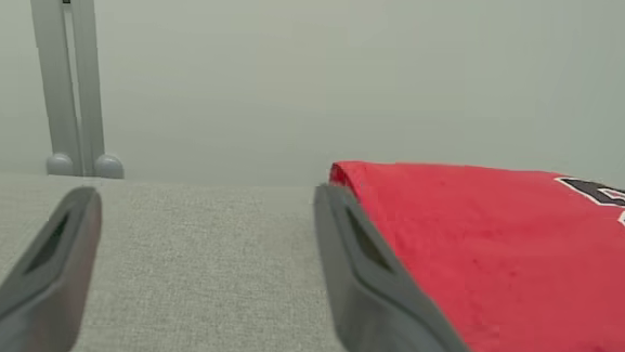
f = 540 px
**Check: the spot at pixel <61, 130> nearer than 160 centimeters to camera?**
yes

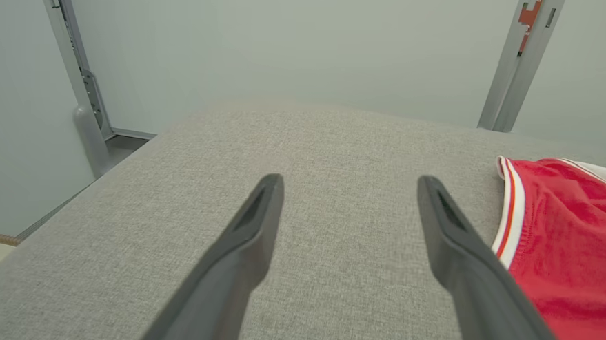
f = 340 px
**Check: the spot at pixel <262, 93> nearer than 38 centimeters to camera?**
no

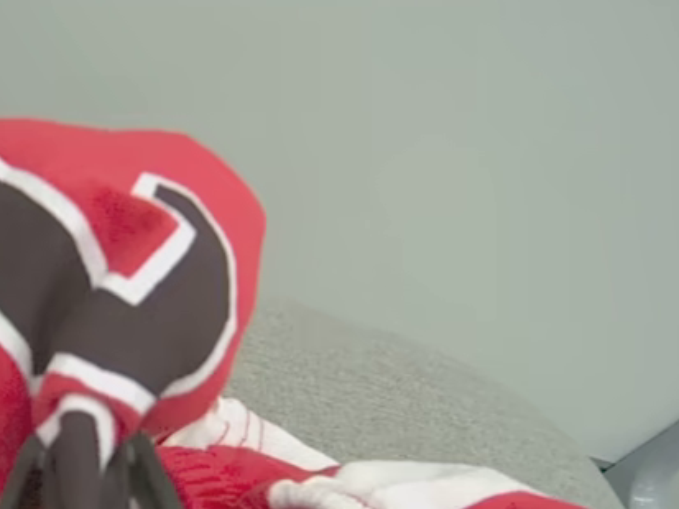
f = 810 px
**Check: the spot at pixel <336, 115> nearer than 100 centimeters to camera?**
yes

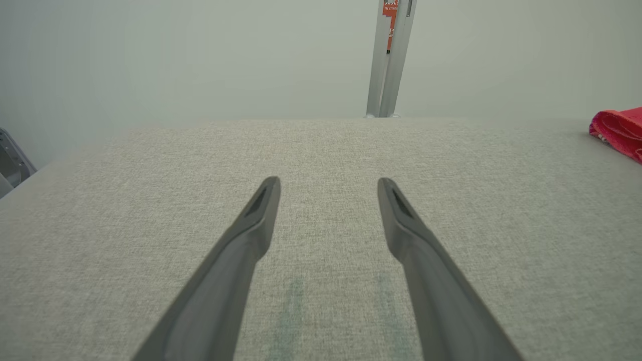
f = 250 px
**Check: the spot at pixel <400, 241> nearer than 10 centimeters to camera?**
yes

